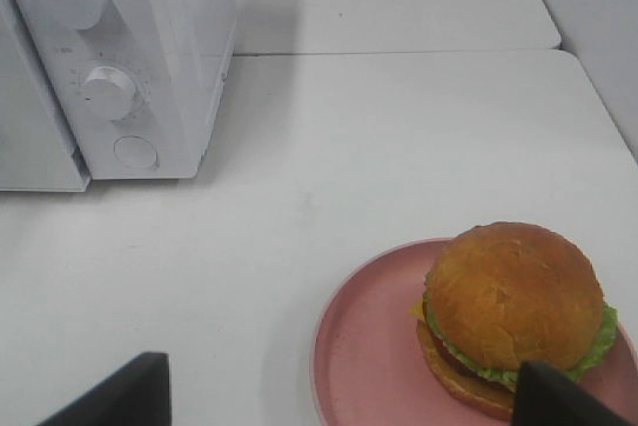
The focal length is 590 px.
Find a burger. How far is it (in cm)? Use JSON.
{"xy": [514, 295], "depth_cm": 32.3}
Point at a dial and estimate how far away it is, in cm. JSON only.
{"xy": [78, 6], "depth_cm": 39.6}
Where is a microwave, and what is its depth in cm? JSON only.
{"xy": [98, 78], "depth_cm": 43.6}
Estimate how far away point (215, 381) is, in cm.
39.9
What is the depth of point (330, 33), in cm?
73.2
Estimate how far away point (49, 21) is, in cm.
41.9
